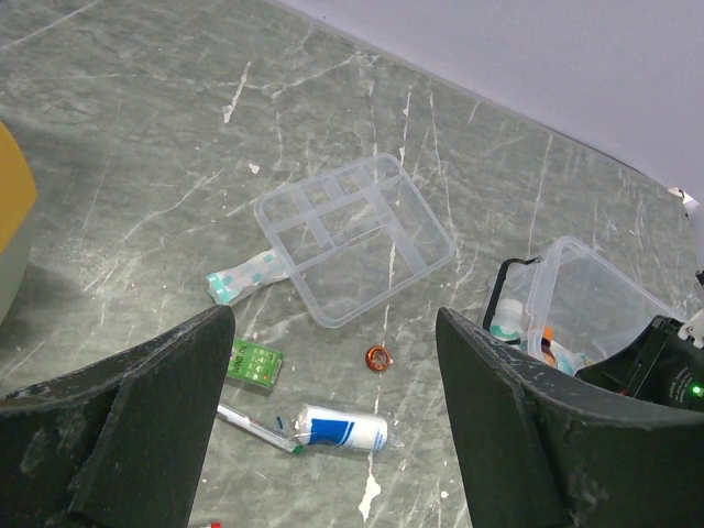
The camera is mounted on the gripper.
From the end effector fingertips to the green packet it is 25.9 cm.
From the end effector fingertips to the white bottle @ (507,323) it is 38.2 cm.
